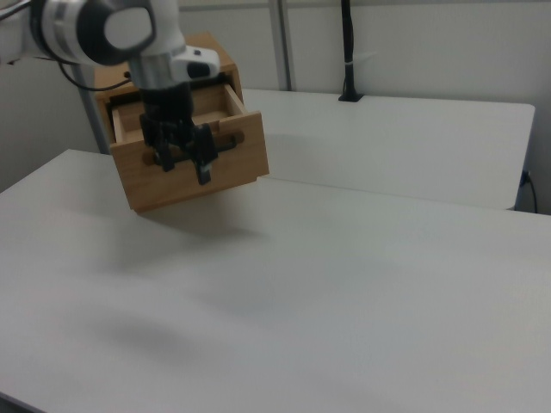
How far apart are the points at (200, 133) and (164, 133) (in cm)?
7.9
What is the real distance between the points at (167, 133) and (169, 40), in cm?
15.7
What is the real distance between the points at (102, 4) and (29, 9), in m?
0.116
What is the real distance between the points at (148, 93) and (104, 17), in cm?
15.8
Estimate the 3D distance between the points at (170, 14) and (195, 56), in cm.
6.5
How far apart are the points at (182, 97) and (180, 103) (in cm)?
1.0
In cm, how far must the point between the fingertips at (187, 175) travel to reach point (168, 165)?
4.4
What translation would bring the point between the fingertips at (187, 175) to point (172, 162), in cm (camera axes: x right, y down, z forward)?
-2.9, -2.5, 2.4
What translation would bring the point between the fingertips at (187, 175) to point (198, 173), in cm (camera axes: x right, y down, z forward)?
2.6, -0.1, -4.7
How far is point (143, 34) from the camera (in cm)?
66.7
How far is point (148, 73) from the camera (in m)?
0.734
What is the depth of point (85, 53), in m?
0.639
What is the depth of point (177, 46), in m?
0.742
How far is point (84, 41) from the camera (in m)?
0.627
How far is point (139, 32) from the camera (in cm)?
66.2
